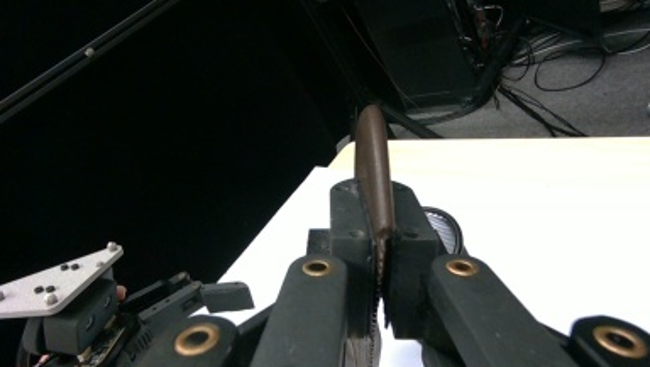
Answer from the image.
- What distance separates the surface at 547,136 from the camera? Use a full sentence.
- From where the picture was taken, the surface at 547,136 is about 1.29 metres away.
- What's the z-distance of the surface at 49,220 from the camera? Use a full sentence.
- The range from the camera to the surface at 49,220 is 1.01 metres.
- Report the depth difference of the surface at 380,68 with respect to the surface at 649,264. Use a full sentence.
- In this image, the surface at 380,68 is behind the surface at 649,264 by roughly 1.26 metres.
